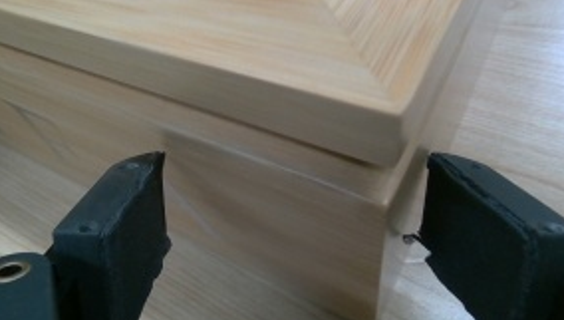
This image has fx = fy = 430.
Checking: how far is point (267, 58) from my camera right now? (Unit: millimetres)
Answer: About 62 mm
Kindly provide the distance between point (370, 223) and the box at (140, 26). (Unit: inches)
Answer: About 2.0 in
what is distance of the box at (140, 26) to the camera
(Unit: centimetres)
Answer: About 7.0 cm
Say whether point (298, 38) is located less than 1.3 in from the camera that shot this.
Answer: Nope
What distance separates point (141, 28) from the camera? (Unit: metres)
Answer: About 0.070 m
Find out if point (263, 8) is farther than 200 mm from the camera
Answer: Nope
